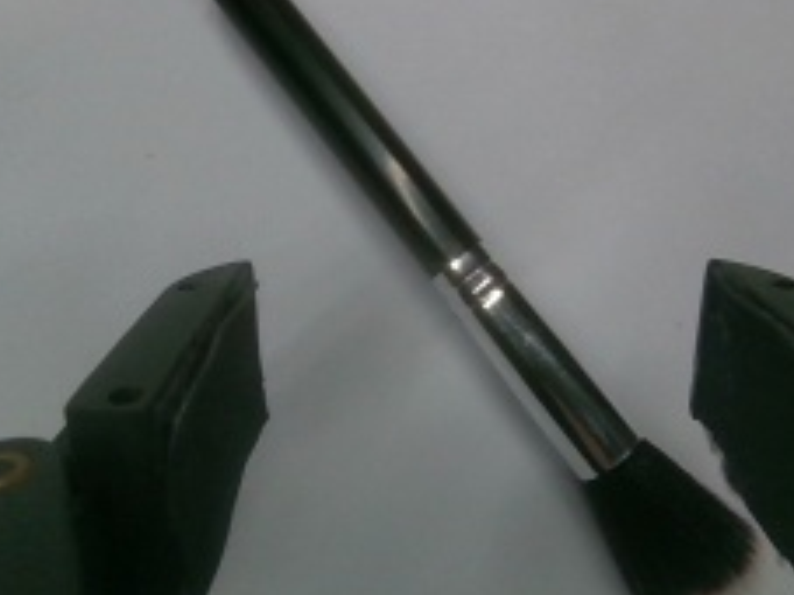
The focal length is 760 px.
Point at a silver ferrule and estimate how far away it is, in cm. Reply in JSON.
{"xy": [571, 414], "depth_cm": 13.5}
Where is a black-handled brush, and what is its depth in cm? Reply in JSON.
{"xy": [676, 537], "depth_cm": 13.3}
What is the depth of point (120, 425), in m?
0.065
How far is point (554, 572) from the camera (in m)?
0.137
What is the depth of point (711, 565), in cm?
13.6
